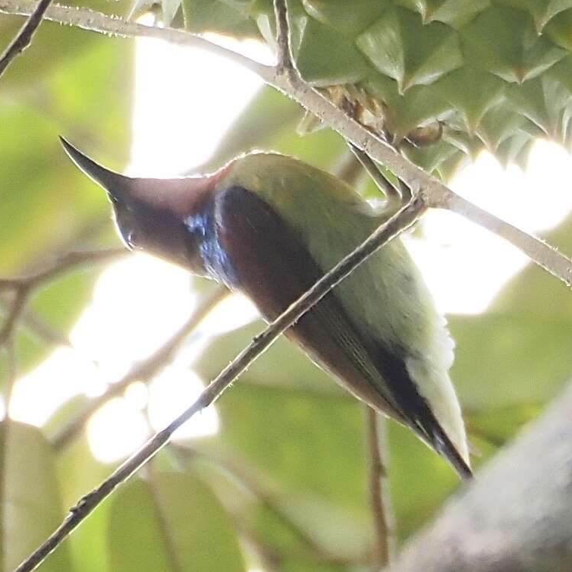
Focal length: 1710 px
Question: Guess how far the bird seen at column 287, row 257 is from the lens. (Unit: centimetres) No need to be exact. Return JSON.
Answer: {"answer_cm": 34}

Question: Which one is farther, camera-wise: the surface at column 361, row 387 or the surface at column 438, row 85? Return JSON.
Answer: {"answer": "surface at column 361, row 387"}

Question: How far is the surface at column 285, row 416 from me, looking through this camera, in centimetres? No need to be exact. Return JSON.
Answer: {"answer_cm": 35}

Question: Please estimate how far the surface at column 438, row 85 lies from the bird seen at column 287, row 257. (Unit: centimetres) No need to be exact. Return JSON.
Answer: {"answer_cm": 9}

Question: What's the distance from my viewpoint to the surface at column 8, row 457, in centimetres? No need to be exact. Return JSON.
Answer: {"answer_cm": 32}

